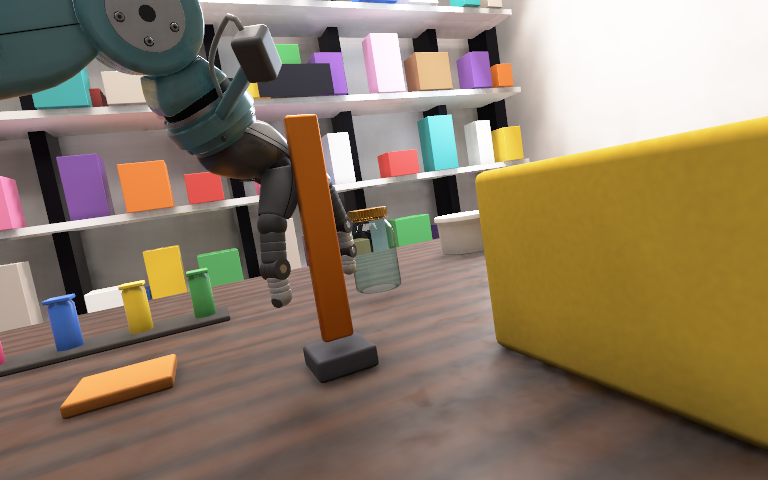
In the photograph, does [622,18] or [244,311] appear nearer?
[244,311]

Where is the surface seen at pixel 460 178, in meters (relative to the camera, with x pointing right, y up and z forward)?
(0.532, 0.428, 2.894)

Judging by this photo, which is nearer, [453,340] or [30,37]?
[30,37]

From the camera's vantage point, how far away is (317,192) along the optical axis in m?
0.32

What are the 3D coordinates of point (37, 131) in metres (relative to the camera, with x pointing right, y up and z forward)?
(-1.488, 0.466, 1.785)

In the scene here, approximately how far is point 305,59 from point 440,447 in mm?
2551

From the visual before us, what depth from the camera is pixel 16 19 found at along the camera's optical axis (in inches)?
8.23

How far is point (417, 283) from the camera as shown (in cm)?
61.4

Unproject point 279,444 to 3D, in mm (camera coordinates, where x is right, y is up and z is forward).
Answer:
(-61, -119, 243)

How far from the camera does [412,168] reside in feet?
7.37

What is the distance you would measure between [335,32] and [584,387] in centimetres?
243.1

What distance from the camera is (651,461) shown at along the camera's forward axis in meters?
0.18

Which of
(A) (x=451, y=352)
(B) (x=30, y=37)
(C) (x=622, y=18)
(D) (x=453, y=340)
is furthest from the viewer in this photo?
(C) (x=622, y=18)

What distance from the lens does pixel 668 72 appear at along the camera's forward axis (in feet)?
6.95

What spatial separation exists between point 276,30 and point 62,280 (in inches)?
64.98

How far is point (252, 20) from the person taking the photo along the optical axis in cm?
207.8

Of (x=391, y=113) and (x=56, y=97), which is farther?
(x=391, y=113)

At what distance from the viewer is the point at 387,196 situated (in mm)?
2671

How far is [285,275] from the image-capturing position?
31.9 centimetres

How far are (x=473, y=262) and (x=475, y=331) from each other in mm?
341

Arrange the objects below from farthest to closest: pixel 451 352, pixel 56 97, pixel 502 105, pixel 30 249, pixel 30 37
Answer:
pixel 502 105 → pixel 30 249 → pixel 56 97 → pixel 451 352 → pixel 30 37

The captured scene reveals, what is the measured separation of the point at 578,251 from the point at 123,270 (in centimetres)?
233.9

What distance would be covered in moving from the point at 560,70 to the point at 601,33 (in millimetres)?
329
